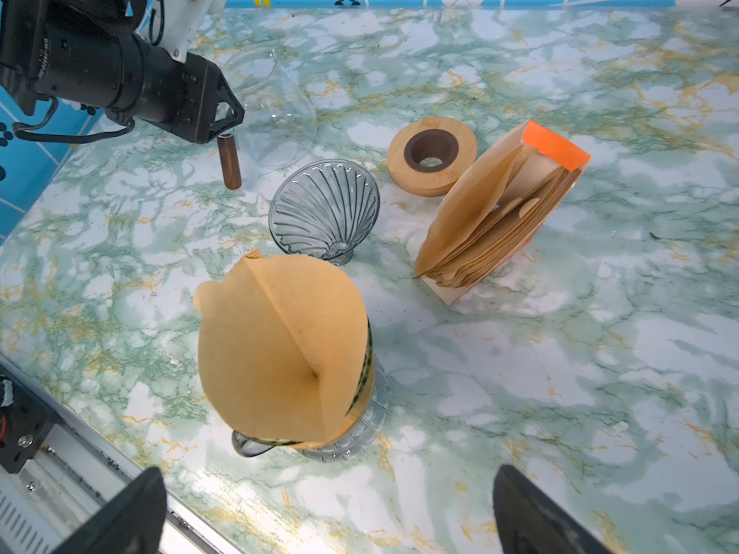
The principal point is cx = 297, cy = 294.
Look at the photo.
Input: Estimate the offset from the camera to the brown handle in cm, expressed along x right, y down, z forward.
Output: (-12.1, -16.4, 40.2)
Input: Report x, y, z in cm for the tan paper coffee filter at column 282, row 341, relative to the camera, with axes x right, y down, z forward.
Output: (-3.1, 3.1, 22.2)
